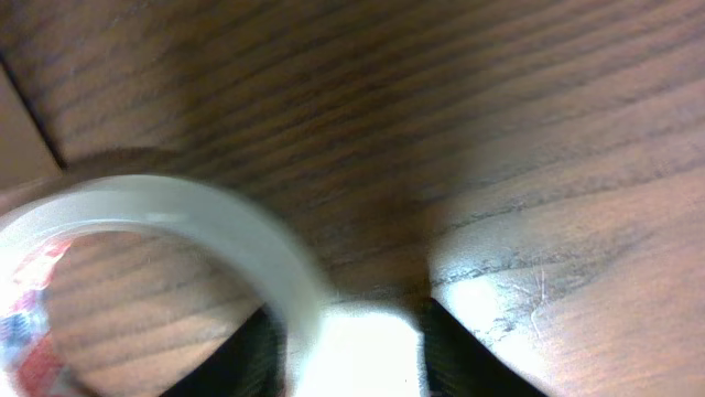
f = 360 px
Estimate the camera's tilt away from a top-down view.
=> 19 degrees
